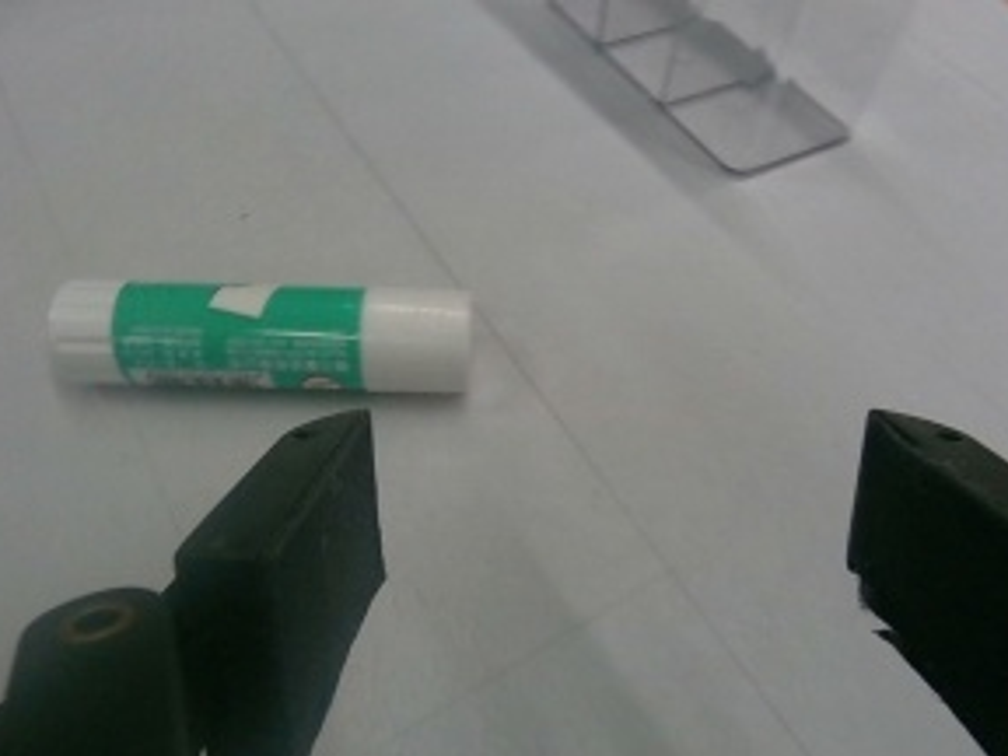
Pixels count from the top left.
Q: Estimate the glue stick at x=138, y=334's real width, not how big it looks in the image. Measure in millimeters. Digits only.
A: 24
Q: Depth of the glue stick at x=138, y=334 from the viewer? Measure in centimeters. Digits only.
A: 17.3
